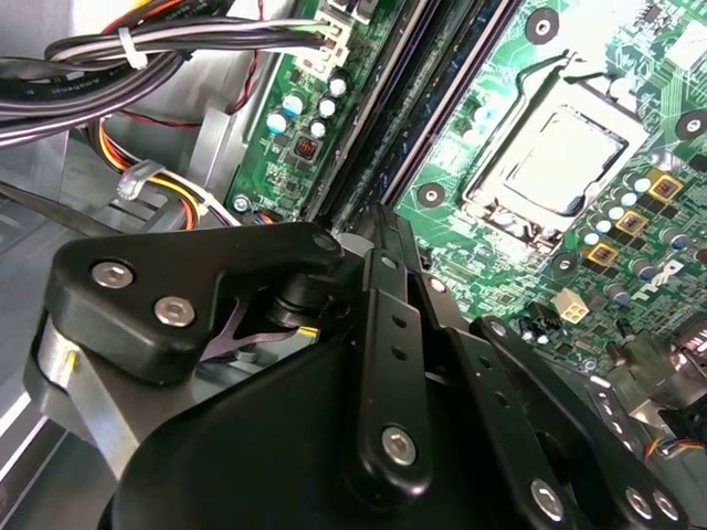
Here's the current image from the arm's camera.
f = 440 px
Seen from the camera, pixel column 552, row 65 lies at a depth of 16.3cm.
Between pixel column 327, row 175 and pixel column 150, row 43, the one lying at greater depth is pixel column 327, row 175.
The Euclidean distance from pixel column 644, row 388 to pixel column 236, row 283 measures 22.2cm.
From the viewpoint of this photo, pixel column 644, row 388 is 21.9cm away.
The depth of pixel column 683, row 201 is 19.0cm.
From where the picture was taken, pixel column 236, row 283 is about 9.2cm away.
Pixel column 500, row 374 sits 9.1cm from the camera.
